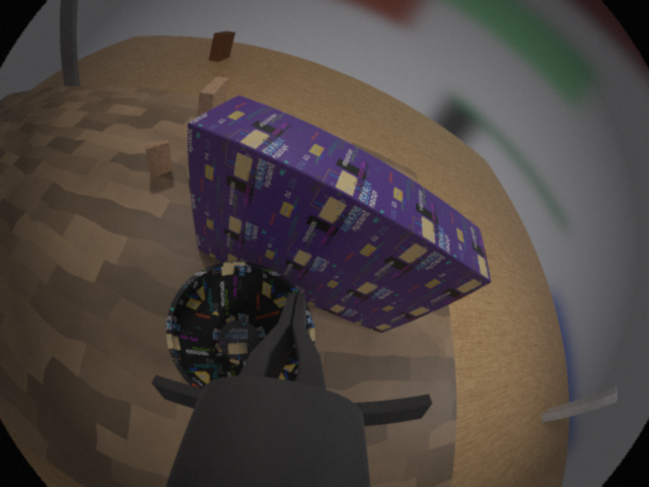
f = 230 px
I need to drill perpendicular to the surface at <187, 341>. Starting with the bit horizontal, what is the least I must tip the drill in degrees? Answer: 29 deg
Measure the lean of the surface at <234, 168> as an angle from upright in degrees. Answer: 0 deg
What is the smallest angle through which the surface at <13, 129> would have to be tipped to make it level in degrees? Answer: 0 deg
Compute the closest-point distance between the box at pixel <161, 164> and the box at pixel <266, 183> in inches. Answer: 4.4 inches
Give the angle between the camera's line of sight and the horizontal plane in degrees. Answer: 51 deg
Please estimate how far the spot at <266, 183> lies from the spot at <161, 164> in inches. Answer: 8.9 inches
